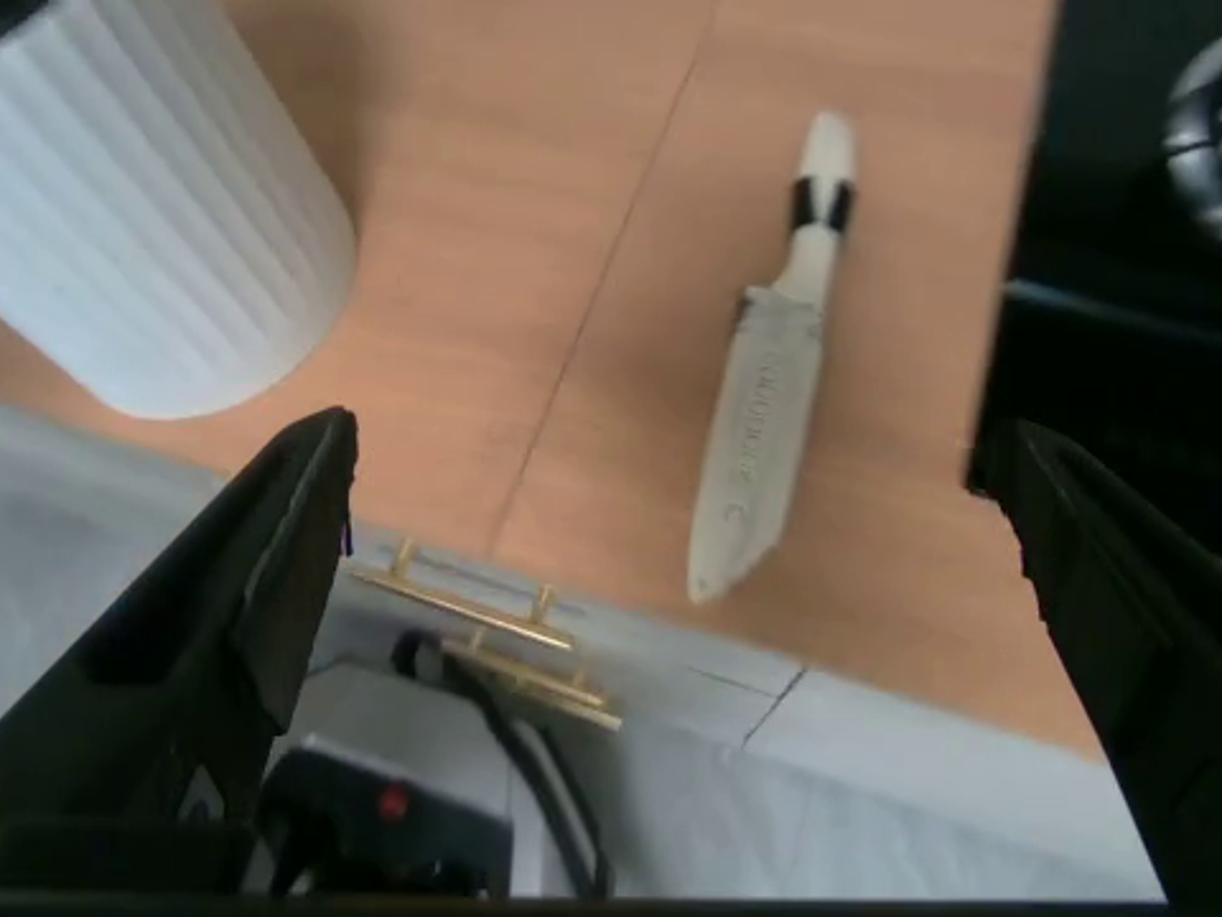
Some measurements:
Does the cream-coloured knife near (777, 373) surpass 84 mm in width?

No.

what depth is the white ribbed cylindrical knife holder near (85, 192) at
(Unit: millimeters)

Approximately 291 mm.

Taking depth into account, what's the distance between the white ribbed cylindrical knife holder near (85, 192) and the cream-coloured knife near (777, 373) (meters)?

Approximately 0.284 m.

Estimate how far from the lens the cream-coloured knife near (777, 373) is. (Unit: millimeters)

Around 390 mm.

